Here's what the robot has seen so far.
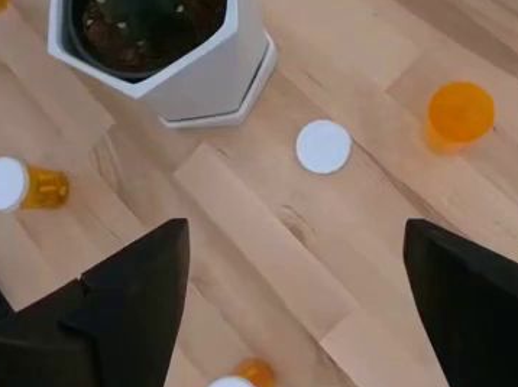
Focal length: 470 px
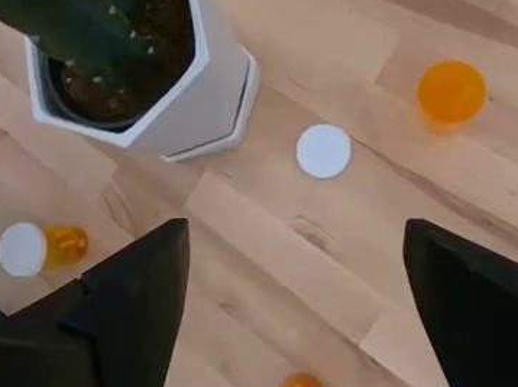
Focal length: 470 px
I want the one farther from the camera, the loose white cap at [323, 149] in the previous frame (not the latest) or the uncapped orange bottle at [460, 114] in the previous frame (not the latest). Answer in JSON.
{"answer": "loose white cap"}
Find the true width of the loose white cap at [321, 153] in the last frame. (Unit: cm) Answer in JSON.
{"answer_cm": 4.7}
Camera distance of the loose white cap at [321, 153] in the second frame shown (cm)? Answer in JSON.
{"answer_cm": 39.2}
